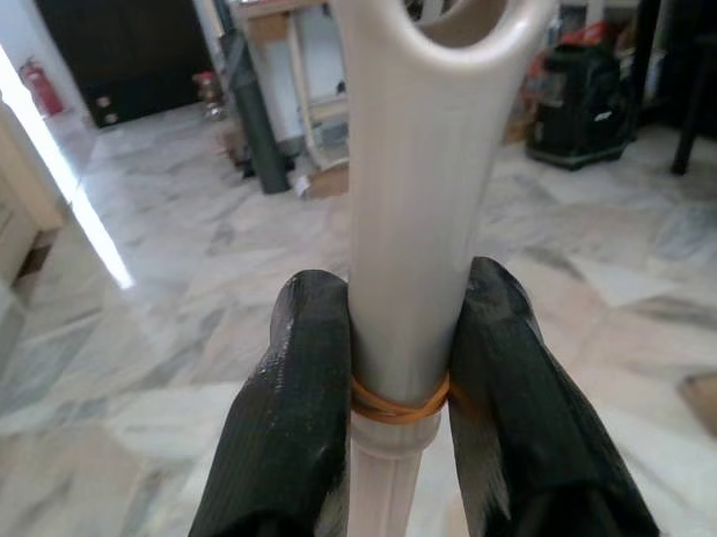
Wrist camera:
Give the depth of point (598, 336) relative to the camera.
103.6 centimeters

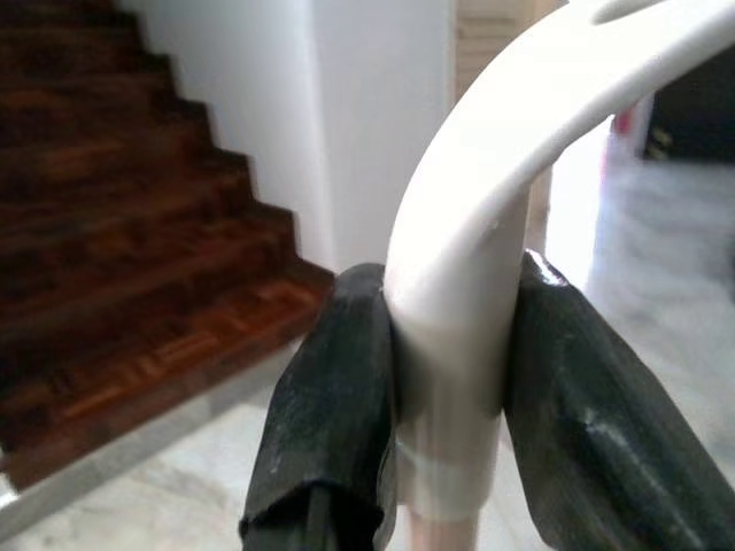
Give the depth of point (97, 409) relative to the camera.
93.9 centimeters

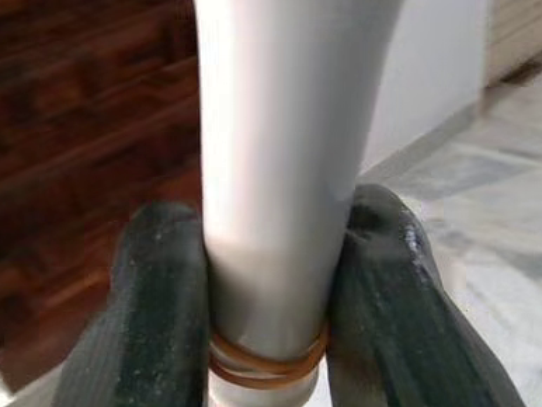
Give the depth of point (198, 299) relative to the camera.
7.2 centimeters

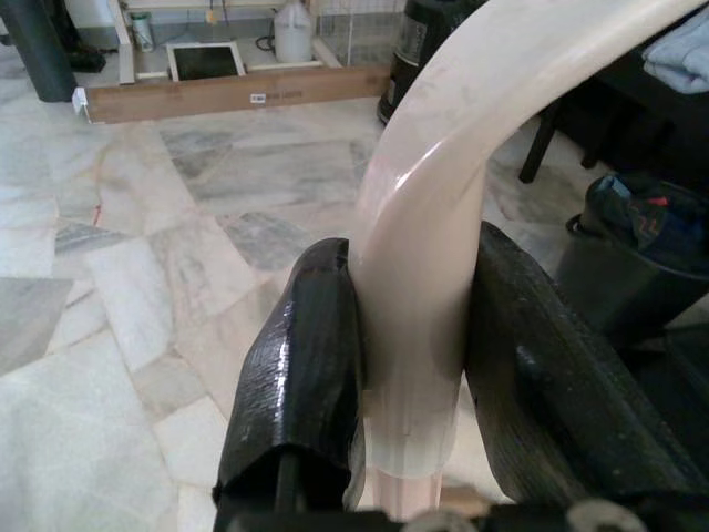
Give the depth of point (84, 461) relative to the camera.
68.7 centimeters

